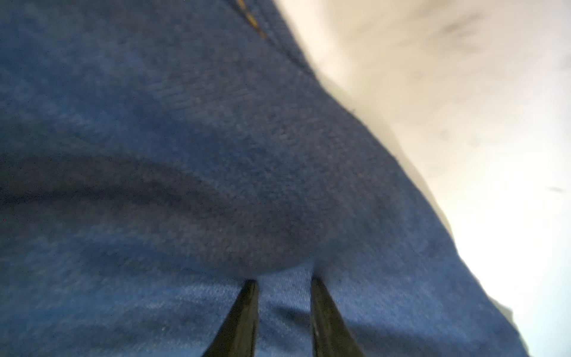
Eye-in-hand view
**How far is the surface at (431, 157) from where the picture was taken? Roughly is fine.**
Approximately 3 inches.

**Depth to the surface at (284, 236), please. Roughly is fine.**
Approximately 3 inches.

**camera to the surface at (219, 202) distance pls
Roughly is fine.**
Approximately 3 inches.

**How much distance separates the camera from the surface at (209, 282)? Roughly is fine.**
Approximately 3 inches.

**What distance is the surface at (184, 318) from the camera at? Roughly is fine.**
Approximately 4 inches.

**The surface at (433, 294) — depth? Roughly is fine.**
Approximately 4 inches.

